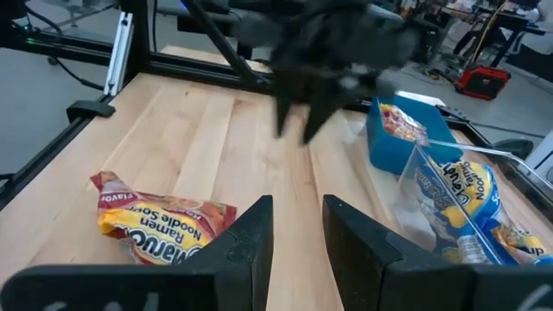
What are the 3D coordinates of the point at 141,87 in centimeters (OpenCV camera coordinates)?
(-24.3, -12.8, 50.9)

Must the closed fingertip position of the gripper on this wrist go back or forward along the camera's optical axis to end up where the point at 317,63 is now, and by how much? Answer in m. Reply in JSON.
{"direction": "forward", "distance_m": 0.144}

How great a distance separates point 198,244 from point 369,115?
411 mm

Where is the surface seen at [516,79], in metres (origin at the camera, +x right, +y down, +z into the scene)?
(4.098, -1.332, 4.700)

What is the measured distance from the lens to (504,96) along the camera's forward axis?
12.573 feet

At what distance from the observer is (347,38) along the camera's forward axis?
229 mm

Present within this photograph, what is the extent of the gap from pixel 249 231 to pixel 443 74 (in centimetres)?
476.6

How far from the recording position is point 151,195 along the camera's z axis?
291 millimetres

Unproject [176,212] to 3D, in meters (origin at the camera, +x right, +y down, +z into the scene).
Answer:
(-0.087, 0.048, 0.249)

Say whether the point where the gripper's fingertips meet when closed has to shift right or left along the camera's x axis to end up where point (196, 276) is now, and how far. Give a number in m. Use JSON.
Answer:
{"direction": "left", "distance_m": 0.020}

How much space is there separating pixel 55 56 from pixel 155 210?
0.515m

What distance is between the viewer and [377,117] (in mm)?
470

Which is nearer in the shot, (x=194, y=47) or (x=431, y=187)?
(x=431, y=187)

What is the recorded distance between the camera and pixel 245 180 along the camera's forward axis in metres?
0.374

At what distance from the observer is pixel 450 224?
294 millimetres

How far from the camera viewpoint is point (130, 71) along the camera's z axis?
0.535 meters

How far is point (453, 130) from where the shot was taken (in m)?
0.636

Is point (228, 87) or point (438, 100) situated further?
point (438, 100)

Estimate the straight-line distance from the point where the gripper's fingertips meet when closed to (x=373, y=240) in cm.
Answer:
4.3

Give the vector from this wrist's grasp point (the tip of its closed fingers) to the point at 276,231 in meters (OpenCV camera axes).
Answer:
(-0.008, 0.065, 0.211)

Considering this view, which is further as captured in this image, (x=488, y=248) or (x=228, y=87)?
(x=228, y=87)

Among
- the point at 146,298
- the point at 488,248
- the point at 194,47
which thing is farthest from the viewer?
the point at 194,47

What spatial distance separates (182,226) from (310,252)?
144mm

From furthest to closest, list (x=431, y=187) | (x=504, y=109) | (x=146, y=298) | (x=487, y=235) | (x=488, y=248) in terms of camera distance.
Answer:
(x=504, y=109), (x=431, y=187), (x=487, y=235), (x=488, y=248), (x=146, y=298)

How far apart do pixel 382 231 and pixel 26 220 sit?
0.333 metres

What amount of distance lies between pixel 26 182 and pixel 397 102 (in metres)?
0.563

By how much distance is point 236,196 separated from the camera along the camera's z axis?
0.349 meters
